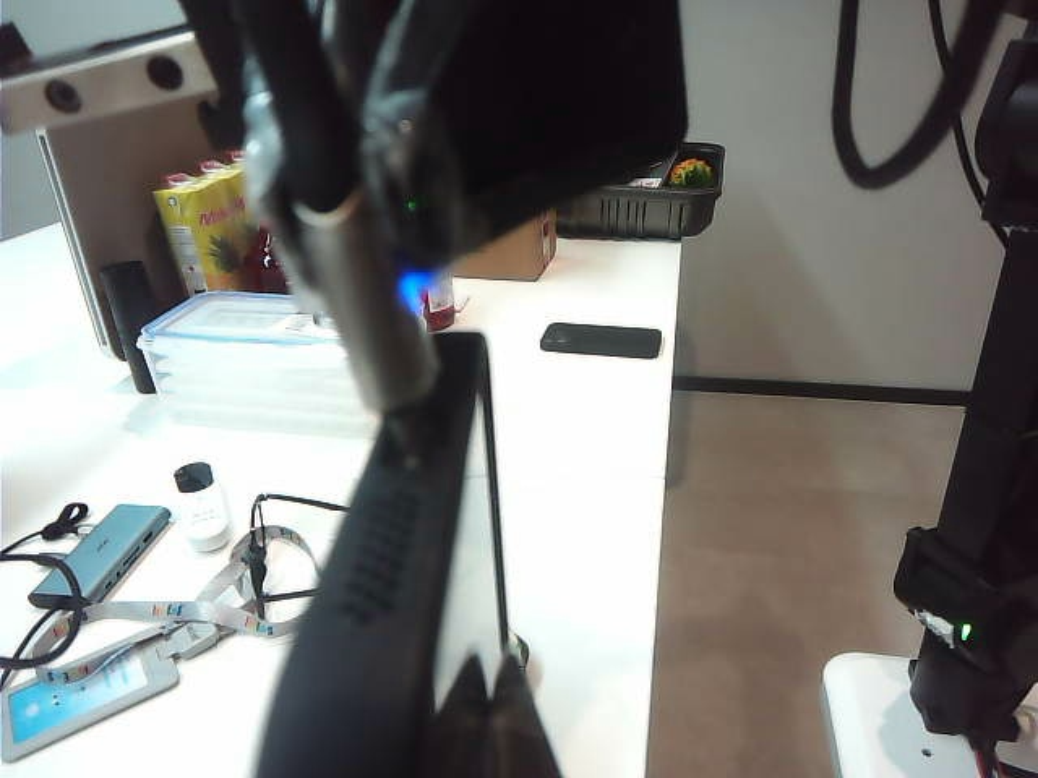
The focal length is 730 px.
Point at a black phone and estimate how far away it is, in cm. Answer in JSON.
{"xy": [571, 339], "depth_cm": 101.9}
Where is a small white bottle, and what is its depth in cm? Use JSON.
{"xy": [203, 522], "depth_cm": 65.6}
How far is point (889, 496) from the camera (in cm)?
186.4
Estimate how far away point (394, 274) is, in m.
0.064
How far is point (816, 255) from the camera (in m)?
2.097
